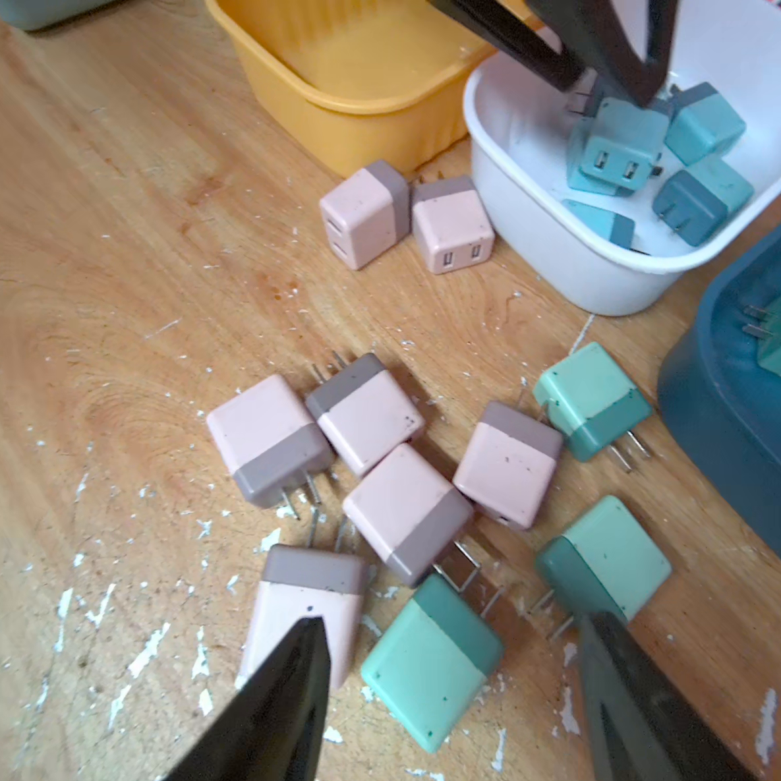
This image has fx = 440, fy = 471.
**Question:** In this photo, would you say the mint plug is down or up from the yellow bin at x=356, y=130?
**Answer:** down

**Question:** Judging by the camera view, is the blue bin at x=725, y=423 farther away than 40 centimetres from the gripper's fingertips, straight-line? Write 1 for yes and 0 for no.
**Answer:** 0

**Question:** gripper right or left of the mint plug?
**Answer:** right

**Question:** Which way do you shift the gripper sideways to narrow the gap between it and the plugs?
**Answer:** left

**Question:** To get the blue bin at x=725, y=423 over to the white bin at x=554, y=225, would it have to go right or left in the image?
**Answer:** left

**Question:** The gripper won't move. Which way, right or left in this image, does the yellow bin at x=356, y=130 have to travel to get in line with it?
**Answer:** right

